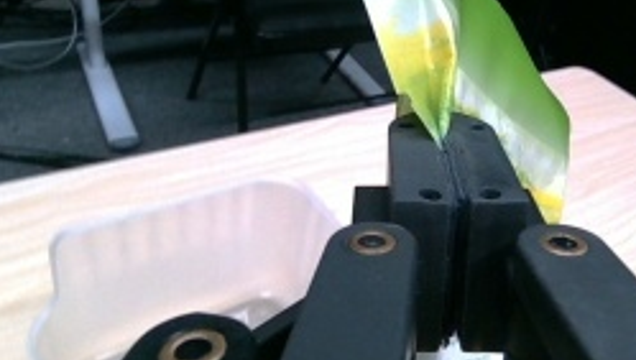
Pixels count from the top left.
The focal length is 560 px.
I'd like to know which is nearer the camera: the spot at pixel [323, 47] or the tub seen at [174, 264]. Answer in a sentence.
The tub seen at [174, 264] is nearer.
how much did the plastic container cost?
can't tell from the photo
How far away from the viewer does the spot at pixel [149, 65] sit? Tell me briefly.
Close to 71.7 in.
Given 20 in, is the spot at pixel [611, 52] nearer the camera than that? Return a boolean.
False
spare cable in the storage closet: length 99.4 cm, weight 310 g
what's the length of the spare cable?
the spare cable is 99.4 cm long.
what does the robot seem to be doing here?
gripping and moving a thin, crinkly item
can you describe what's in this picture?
a black gripper pinches a shiny green and yellow piece of packaging over a light wood table, with a clear plastic container to the left and dark chair or table legs in the background.
Is it more than 4 in from the camera to the spot at pixel [346, 282]? Return a boolean.
False
